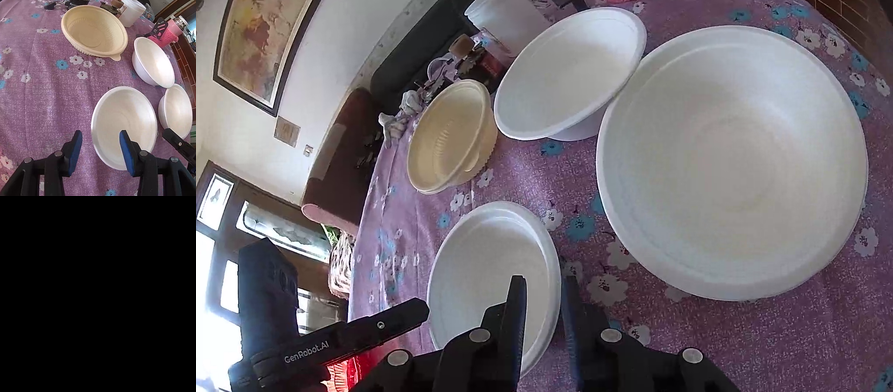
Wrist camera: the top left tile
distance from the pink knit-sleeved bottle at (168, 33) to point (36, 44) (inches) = 16.5
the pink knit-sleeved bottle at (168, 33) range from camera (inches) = 10.8
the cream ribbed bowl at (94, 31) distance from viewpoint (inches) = 9.0
